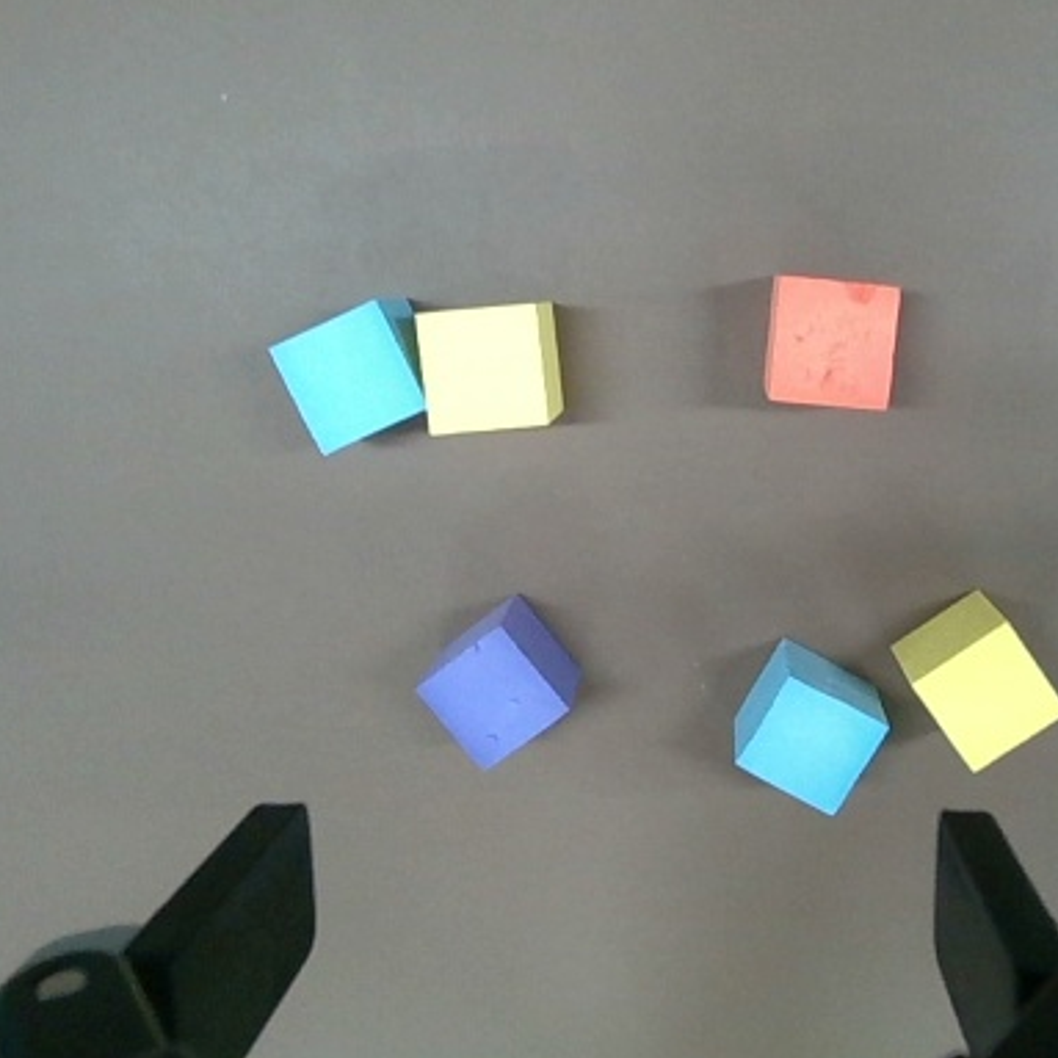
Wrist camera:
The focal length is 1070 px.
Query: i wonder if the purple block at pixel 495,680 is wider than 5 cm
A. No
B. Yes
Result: B
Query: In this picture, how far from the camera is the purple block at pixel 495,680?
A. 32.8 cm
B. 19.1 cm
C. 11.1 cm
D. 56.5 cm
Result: D
